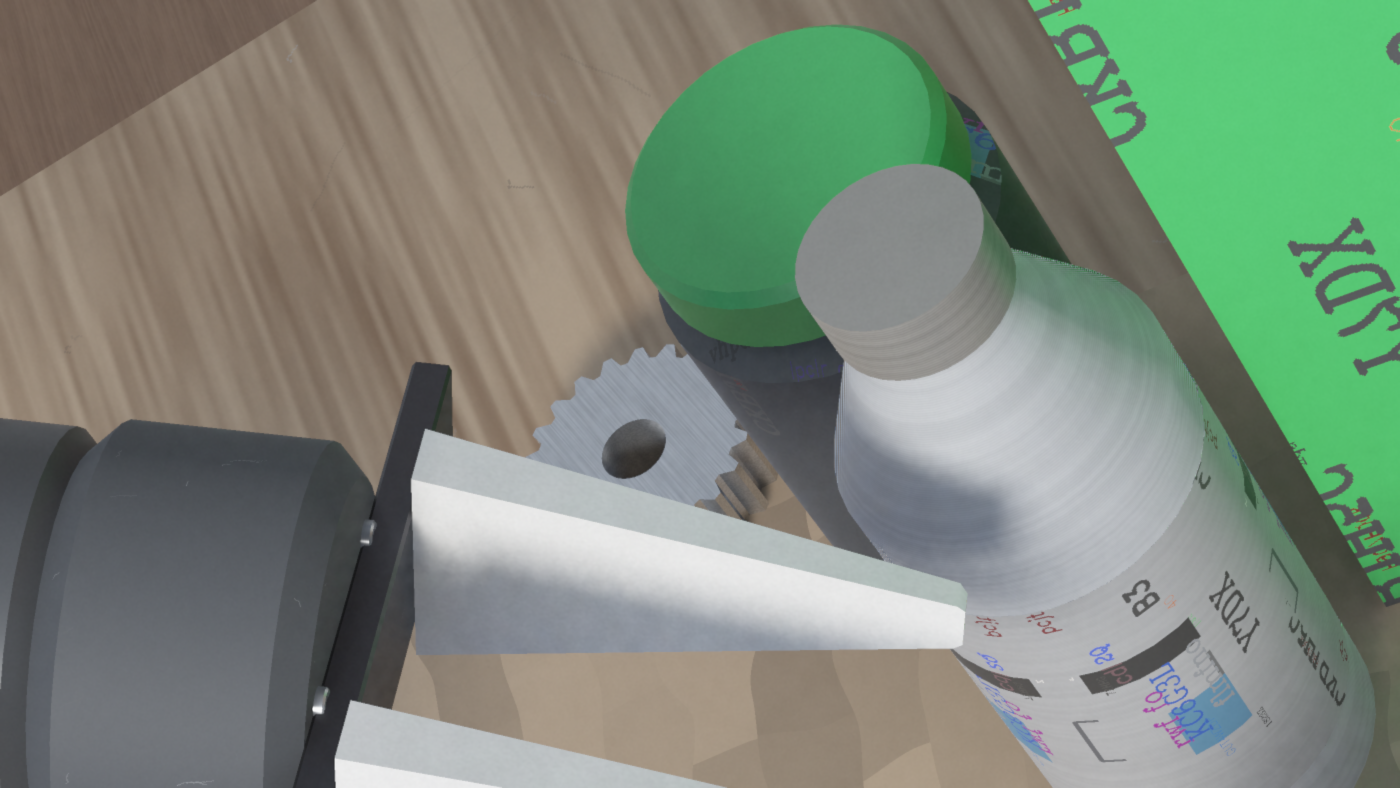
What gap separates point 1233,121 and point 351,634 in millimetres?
153

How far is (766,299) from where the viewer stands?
69.7cm

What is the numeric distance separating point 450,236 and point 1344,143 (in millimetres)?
285

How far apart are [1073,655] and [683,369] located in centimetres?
16.9

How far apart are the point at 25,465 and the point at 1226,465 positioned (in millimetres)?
192

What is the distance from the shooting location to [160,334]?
35.70 inches

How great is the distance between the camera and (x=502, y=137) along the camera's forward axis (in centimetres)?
89.6

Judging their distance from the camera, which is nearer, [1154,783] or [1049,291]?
[1049,291]

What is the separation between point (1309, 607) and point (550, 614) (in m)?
0.143

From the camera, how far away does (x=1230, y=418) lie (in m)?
0.772

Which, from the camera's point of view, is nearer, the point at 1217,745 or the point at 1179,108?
the point at 1179,108

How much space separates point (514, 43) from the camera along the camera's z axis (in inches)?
35.85

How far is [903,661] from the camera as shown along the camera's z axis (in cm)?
77.3

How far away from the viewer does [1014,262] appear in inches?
24.97

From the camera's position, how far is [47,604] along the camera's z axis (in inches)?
22.73

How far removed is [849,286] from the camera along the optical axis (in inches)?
24.74

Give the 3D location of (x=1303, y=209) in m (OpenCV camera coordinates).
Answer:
(0.092, -0.028, 0.653)

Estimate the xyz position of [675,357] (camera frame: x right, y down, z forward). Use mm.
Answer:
(-5, -7, 819)

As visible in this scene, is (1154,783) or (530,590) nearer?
(530,590)

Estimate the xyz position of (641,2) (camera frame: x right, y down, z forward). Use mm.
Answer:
(-12, -82, 901)
